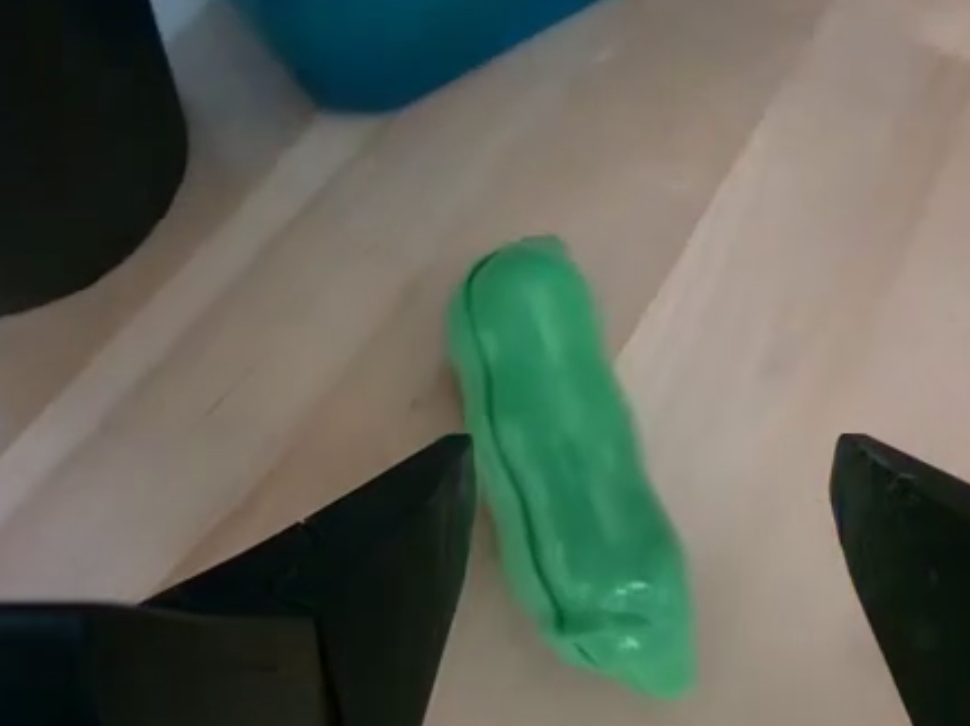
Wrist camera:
The left/right gap between the gripper fingers and the dark round plant pot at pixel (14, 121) measures 9.7 cm to the left.
Looking down the gripper's axis, the fingertips are behind the dark round plant pot by 2.0 cm.
